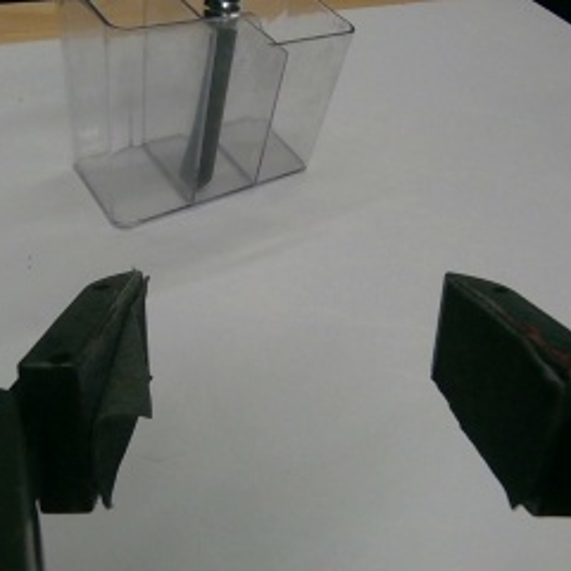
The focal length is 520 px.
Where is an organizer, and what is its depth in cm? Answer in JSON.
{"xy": [198, 91], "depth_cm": 21.9}
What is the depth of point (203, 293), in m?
0.24
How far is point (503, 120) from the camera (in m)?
0.40
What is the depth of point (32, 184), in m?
0.27
